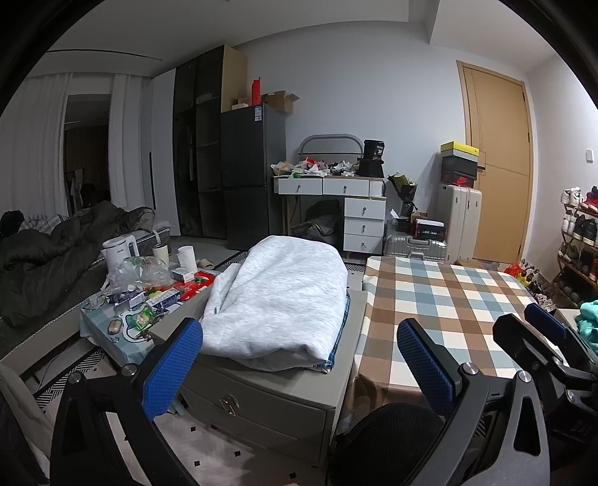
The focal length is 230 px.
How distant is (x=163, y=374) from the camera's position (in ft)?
0.232

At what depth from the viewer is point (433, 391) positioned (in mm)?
69

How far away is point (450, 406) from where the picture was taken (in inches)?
2.18

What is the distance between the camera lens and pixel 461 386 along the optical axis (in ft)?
0.190

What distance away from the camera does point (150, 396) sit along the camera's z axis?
0.058 metres

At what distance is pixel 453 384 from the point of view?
0.195ft
